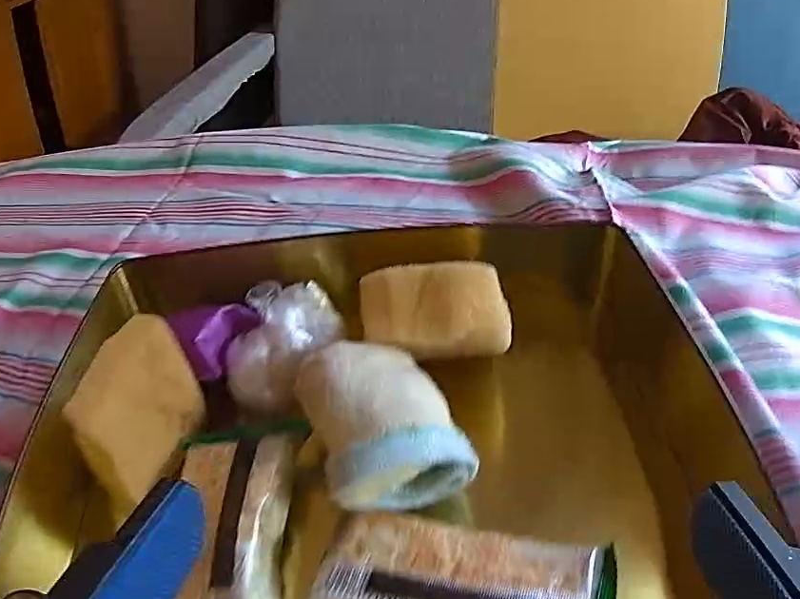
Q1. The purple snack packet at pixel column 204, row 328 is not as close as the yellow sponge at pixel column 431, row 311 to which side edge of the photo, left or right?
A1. Right.

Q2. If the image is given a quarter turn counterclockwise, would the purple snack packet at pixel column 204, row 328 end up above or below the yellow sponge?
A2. Below.

